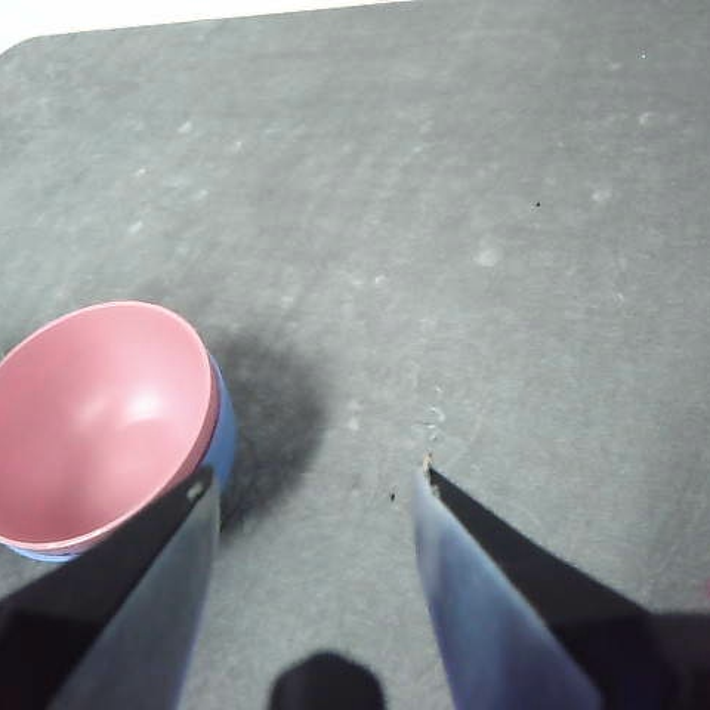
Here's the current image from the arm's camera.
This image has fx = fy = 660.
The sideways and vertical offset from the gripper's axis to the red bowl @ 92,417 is 14.5 cm to the left and 12.5 cm down.
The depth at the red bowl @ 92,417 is 43.6 cm.
